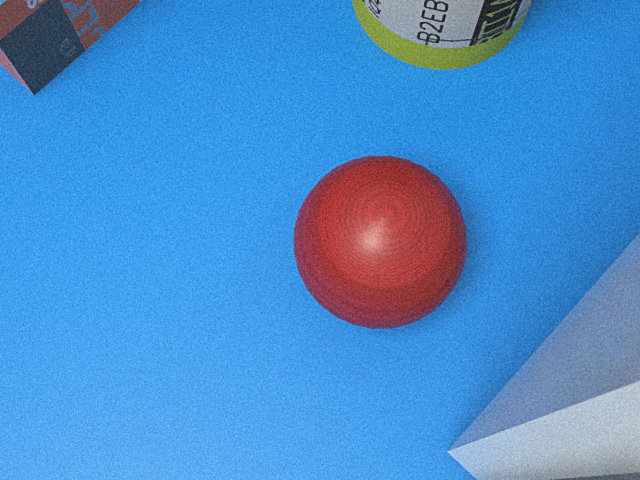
Weighing the spot at pixel (372, 211) against the spot at pixel (83, 99) for camera distance, the nearer is the spot at pixel (372, 211).
Of the ball seen at (380, 242) and the spot at pixel (330, 158), the one sitting further away is the spot at pixel (330, 158).
Between the spot at pixel (374, 230) and the spot at pixel (441, 173), the more distant from the lens is the spot at pixel (441, 173).
The ball seen at (380, 242) and the spot at pixel (332, 443) sit about 7.0 centimetres from each other.
From the spot at pixel (441, 173) to the spot at pixel (83, 99) it is 12.4 centimetres.
The distance between the camera and the spot at pixel (194, 17) comes out to 29.9 centimetres.
The distance from the camera to the spot at pixel (332, 443) is 25.7 centimetres.
